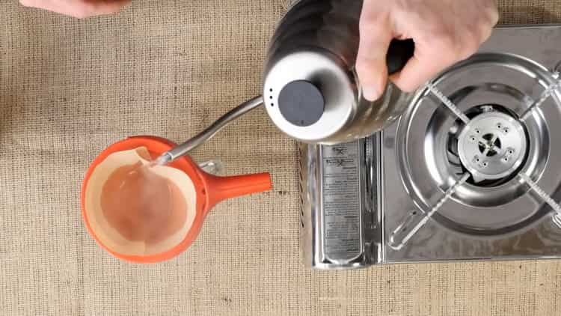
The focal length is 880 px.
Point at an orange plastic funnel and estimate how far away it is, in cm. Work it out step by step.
Pixel: (139, 220)
Edge pixels: (82, 211), (271, 186)
Apparent span = √((271 − 82)² + (211 − 186)²) = 191 px
True span ≈ 19.9 cm
Distance from the camera = focal length × true span ÷ apparent span = 880 × 19.9 ÷ 191 = 91.7 cm
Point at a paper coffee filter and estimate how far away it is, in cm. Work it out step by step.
Pixel: (111, 232)
Edge pixels: (86, 190), (192, 220)
Apparent span = √((192 − 86)² + (220 − 190)²) = 110 px
True span ≈ 11.5 cm
Distance from the camera = focal length × true span ÷ apparent span = 880 × 11.5 ÷ 110 = 92.0 cm
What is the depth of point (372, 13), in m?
0.748
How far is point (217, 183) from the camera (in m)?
0.916
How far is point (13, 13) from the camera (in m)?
1.062
